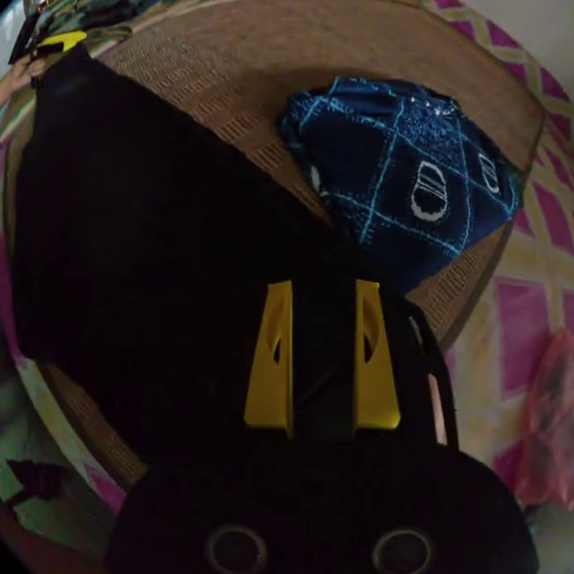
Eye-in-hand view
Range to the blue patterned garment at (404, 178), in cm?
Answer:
24.7 centimetres
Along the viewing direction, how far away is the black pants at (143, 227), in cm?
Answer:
24.4 centimetres
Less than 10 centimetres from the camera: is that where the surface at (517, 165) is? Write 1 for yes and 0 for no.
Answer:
0
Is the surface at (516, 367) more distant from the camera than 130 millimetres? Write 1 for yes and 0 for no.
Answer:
1
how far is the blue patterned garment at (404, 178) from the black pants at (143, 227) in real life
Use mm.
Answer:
315 millimetres
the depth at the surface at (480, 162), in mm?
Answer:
279 millimetres
